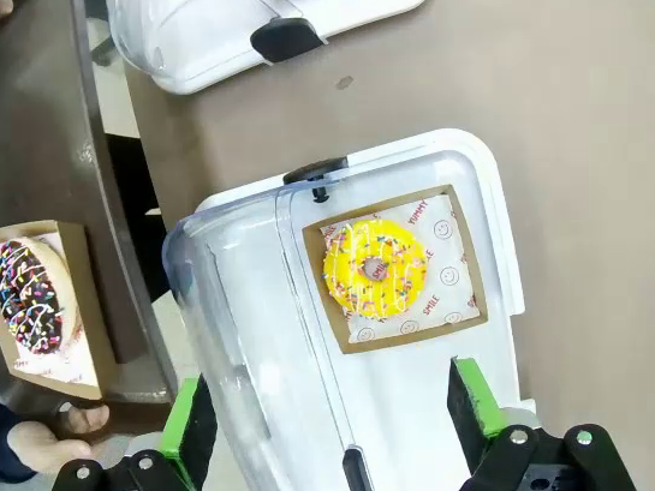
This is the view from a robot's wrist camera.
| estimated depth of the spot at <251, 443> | 17.3 inches |
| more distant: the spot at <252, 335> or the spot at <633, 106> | the spot at <252, 335> |
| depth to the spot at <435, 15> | 14.3 inches |
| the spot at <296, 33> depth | 13.6 inches |
